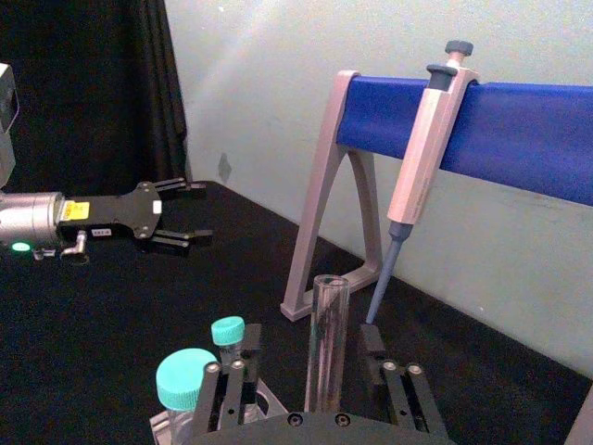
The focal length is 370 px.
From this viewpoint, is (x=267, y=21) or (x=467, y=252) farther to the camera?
(x=267, y=21)

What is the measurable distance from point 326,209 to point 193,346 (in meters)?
0.31

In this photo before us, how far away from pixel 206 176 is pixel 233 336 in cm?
78.2

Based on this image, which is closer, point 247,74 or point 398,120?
point 398,120

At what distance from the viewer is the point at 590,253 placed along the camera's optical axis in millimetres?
329

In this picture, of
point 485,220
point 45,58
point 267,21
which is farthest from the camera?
point 45,58

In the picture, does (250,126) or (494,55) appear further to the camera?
(250,126)

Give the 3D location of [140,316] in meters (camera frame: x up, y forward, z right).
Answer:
(-0.114, 0.439, -0.186)

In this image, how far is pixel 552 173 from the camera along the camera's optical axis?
0.23 m

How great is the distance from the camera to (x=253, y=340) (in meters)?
0.15

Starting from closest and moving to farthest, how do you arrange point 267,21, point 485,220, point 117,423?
point 117,423, point 485,220, point 267,21

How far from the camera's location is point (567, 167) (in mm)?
222

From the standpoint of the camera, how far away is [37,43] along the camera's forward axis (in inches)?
30.40

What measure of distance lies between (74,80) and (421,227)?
0.83 metres

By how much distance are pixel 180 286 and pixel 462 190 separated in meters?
0.38

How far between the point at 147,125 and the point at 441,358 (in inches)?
34.48

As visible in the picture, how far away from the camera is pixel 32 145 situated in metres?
0.82

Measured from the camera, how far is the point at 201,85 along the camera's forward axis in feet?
2.77

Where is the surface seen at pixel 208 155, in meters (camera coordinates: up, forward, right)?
(0.169, 0.915, -0.214)

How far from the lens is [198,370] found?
0.20m

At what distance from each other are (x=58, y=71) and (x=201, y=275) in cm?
64.0

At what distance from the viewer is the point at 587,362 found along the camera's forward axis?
1.160 ft

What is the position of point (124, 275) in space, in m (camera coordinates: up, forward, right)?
(-0.076, 0.521, -0.244)
